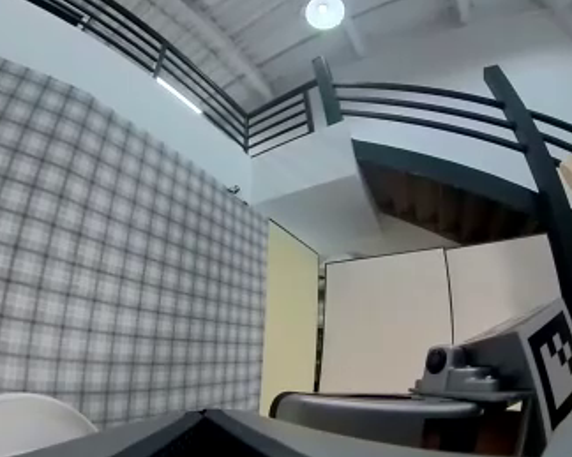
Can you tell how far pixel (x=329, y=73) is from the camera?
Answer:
9.4 ft
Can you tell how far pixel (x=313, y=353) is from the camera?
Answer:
5.7 ft
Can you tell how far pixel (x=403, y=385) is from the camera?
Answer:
5.3 ft
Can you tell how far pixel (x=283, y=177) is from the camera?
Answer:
8.9 ft
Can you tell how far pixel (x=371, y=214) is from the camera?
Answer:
10.1 ft
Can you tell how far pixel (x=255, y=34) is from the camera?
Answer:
10.7 ft
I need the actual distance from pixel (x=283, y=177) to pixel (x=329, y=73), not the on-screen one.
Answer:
4.2 ft
